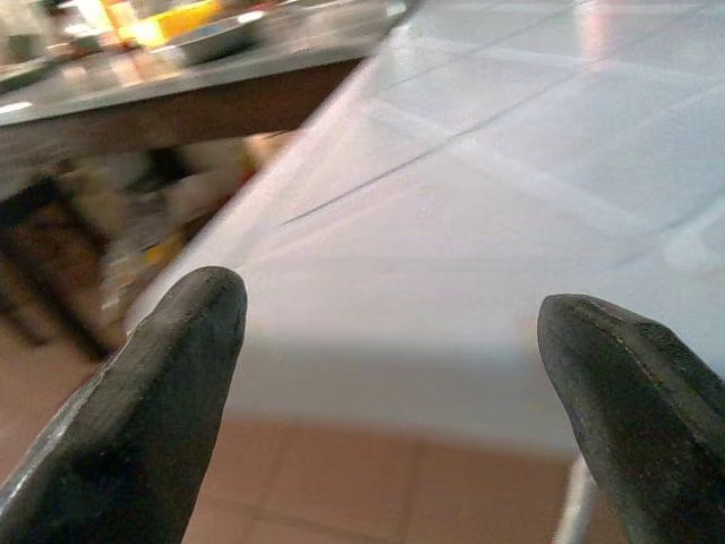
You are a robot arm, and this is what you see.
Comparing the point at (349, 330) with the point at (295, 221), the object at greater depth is the point at (295, 221).
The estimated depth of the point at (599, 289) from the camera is 0.119 meters.
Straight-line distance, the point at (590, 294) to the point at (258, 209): 0.138 meters.
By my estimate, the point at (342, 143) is 0.242 meters from the camera.
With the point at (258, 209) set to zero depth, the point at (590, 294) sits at -0.083 meters.
